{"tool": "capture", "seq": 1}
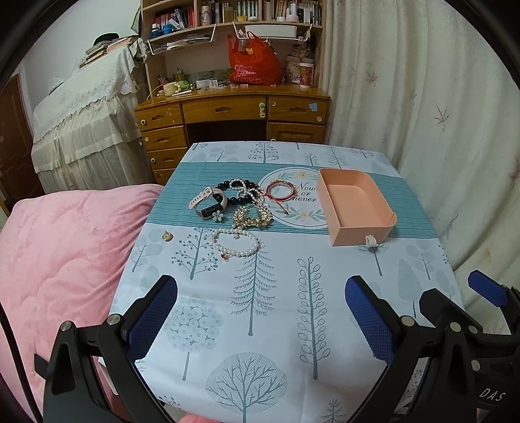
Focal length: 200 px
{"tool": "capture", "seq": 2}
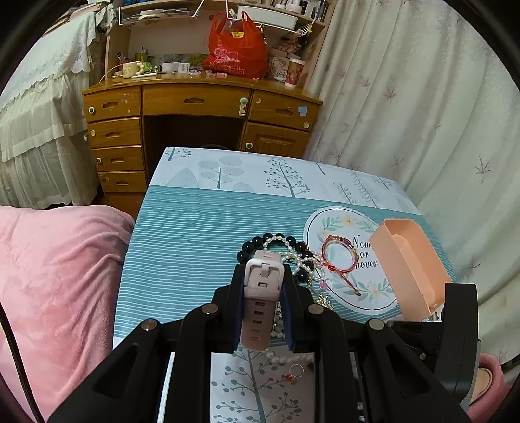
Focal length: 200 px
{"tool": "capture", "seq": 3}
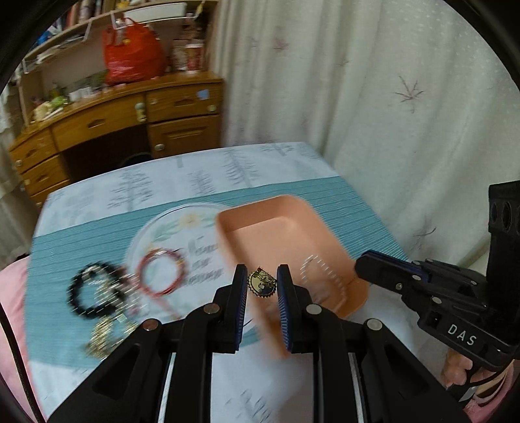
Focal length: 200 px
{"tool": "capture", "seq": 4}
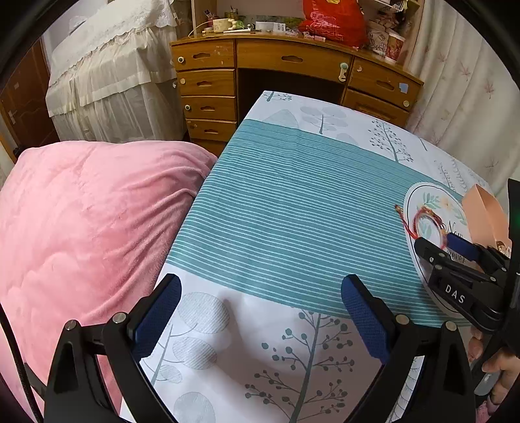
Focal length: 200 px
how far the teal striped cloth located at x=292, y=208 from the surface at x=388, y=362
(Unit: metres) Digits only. 0.162
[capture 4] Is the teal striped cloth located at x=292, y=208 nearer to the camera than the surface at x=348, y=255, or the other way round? surface at x=348, y=255
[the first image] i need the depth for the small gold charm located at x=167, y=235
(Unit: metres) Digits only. 0.350
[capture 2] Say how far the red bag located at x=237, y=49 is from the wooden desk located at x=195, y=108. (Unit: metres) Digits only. 0.354
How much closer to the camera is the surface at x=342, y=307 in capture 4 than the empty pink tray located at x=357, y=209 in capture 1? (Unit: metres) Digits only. 0.247
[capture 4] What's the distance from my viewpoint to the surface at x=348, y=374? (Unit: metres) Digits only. 0.114
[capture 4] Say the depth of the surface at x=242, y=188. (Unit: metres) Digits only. 0.206
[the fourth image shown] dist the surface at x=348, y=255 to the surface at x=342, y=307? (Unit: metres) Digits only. 0.048
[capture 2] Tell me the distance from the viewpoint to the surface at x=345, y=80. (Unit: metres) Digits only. 0.652
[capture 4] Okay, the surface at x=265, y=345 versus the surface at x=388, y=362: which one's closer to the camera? surface at x=388, y=362
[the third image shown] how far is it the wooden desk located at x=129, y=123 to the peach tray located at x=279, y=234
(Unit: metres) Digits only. 0.829
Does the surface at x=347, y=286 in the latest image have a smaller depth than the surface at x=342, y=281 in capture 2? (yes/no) Yes
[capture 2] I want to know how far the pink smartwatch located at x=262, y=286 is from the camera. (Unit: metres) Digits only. 0.100
